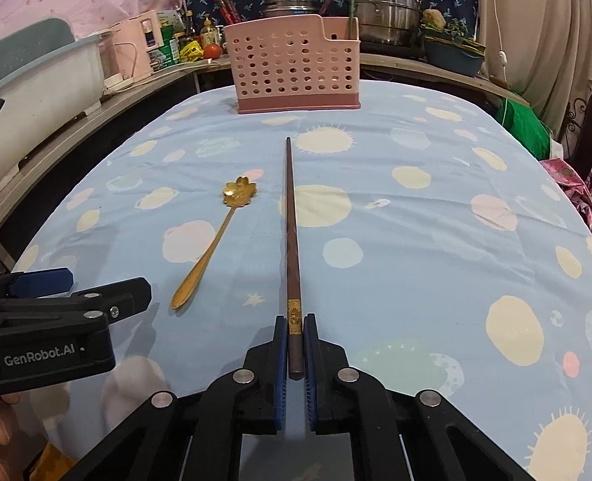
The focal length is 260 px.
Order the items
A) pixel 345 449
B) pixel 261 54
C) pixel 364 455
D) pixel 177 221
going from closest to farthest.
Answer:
1. pixel 364 455
2. pixel 345 449
3. pixel 177 221
4. pixel 261 54

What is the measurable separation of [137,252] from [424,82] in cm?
89.3

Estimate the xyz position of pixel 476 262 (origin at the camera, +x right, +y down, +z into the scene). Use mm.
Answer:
(118, 12, 143)

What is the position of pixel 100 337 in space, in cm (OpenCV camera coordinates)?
(-6.9, 3.2, 6.9)

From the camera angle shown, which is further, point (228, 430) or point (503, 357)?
point (503, 357)

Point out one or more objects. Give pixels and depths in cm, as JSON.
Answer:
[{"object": "pink perforated utensil basket", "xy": [295, 73], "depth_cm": 31.3}, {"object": "dark brown chopstick", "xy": [290, 238], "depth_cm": 16.3}, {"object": "tomato", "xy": [212, 50], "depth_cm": 82.5}]

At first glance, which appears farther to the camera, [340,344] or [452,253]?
[452,253]

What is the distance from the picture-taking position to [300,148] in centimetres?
25.7

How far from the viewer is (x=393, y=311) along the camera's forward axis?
12.8 centimetres

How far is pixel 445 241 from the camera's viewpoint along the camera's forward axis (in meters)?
0.16

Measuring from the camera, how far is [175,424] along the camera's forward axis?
52 millimetres

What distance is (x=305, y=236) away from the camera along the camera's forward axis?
0.562 feet

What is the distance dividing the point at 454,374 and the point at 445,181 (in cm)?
16.7

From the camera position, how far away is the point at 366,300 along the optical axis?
13.4 centimetres

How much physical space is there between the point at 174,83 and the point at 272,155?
0.63m

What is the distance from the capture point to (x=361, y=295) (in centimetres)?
13.7

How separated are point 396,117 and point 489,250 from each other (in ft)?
0.79

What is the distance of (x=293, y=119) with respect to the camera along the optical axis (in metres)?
0.32
